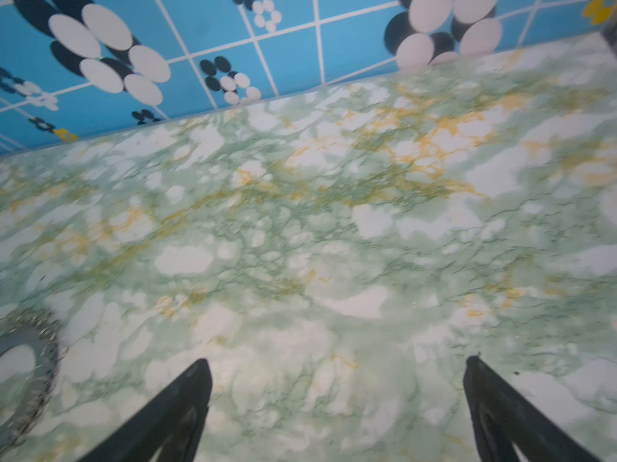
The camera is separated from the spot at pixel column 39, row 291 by 38.0 cm.
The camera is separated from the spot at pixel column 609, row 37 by 30.4 cm.
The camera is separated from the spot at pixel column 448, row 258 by 24.8 cm.
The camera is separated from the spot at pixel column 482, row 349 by 21.2 cm.
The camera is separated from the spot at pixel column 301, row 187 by 33.1 cm.
